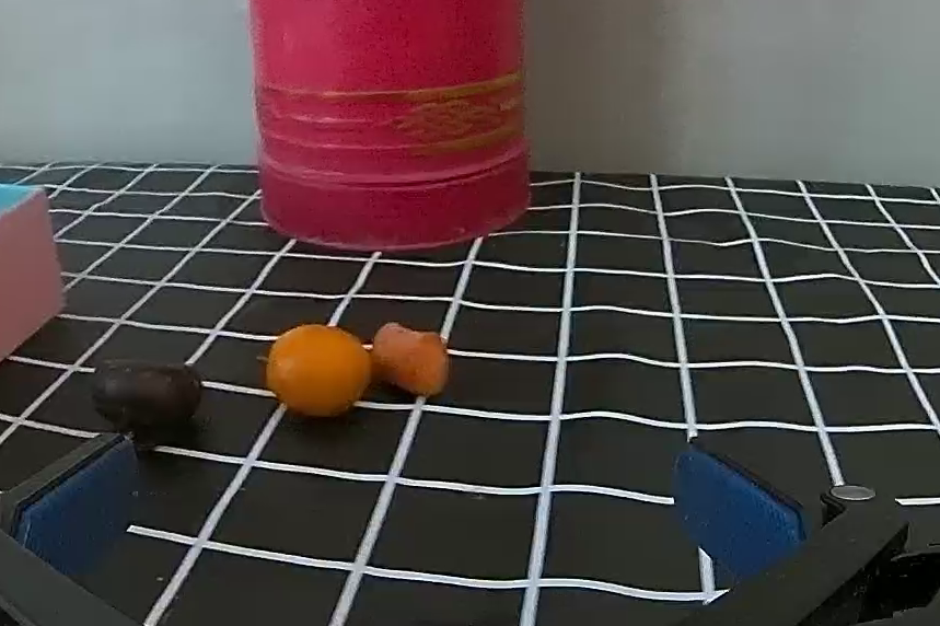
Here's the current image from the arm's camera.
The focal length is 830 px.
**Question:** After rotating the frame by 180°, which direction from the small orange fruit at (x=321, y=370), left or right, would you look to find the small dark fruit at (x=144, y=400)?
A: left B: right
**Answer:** B: right

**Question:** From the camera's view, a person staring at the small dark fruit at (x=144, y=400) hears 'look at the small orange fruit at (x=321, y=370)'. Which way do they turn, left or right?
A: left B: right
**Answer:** B: right

